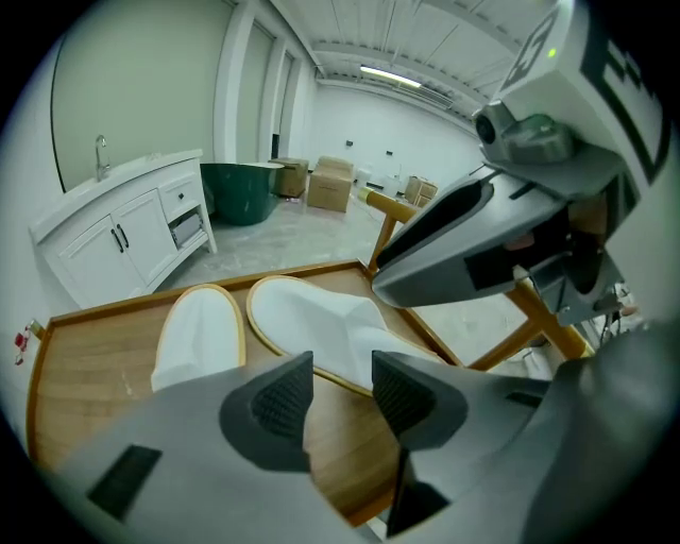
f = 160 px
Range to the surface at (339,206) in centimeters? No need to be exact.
214
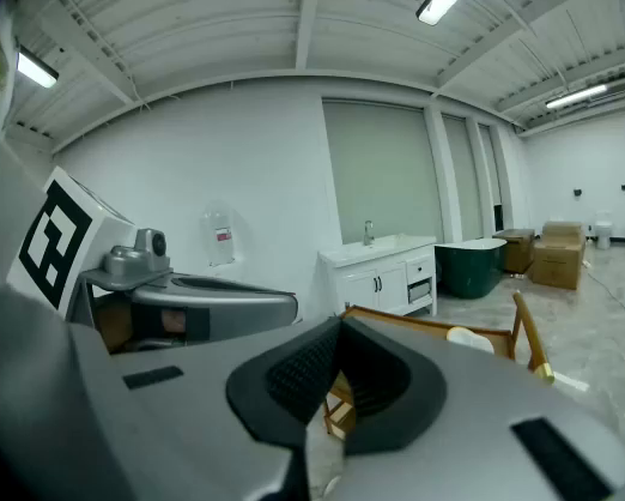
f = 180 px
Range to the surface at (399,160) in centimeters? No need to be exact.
189
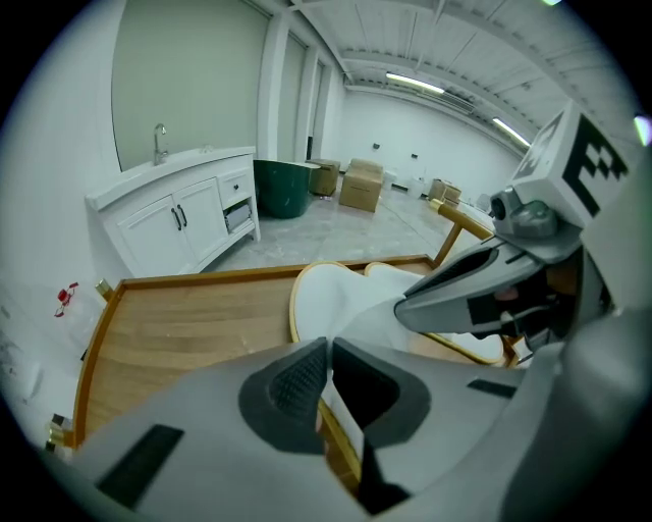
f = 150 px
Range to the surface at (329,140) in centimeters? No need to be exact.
304
